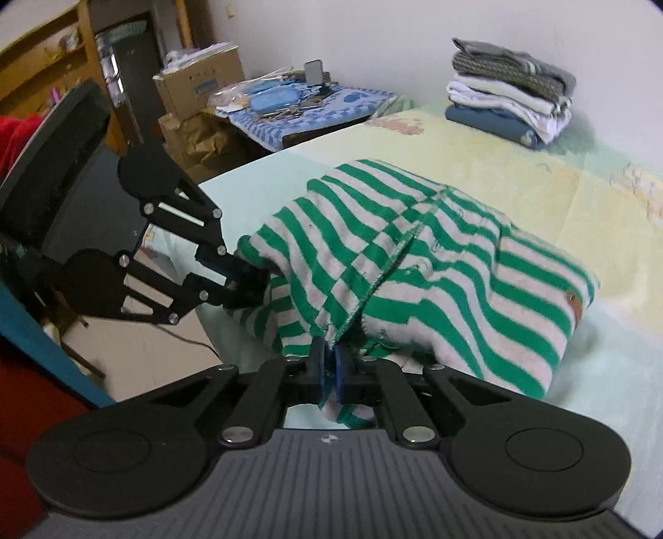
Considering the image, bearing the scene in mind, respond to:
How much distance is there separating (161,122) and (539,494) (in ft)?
5.343

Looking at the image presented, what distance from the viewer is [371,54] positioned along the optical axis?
0.841 metres

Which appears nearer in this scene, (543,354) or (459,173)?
(543,354)

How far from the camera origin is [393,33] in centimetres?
72.8

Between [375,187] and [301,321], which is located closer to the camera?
[301,321]

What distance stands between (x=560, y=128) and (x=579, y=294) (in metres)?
0.488

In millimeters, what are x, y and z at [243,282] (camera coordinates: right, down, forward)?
(-62, 8, 216)

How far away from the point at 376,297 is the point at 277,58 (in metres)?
1.512

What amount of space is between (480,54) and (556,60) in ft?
0.791

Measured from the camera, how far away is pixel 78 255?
14.0cm

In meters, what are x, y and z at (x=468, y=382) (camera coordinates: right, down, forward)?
(0.037, 0.030, 0.074)

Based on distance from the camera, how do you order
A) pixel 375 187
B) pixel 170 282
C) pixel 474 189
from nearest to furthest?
pixel 170 282
pixel 375 187
pixel 474 189

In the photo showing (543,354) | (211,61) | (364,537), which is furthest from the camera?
(211,61)

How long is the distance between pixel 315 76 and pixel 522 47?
23.64 inches

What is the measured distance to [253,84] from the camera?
104.4 centimetres

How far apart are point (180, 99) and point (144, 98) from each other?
234.5cm

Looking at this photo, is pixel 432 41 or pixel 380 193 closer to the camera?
pixel 380 193

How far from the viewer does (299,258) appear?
19.1cm

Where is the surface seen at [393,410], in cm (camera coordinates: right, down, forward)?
(1.5, 3.2, 6.6)

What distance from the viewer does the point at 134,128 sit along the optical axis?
258.5cm

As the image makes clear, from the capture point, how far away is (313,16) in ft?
2.948

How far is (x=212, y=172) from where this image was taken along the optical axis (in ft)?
4.358

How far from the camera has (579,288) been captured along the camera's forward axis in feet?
0.456
